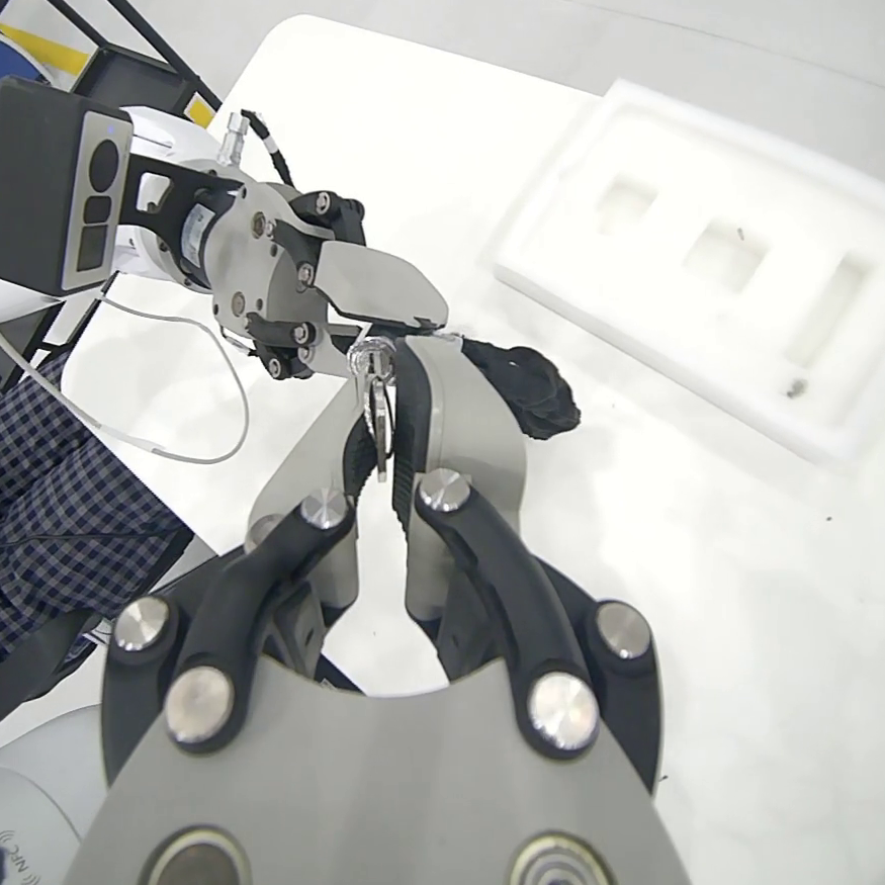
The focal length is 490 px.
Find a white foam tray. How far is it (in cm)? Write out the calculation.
Pixel: (739, 263)
Edge pixels: (663, 373), (794, 145)
Size in the image = √((794 - 663)² + (373 - 145)²) = 263 px
Actual size ≈ 21.2 cm
Depth = focal length × actual size / size in the image = 490 × 21.2 / 263 = 39.5 cm
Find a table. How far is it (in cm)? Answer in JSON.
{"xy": [779, 617], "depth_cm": 35.0}
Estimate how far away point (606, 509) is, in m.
0.404
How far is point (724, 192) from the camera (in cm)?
38.6
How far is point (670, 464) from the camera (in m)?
0.395
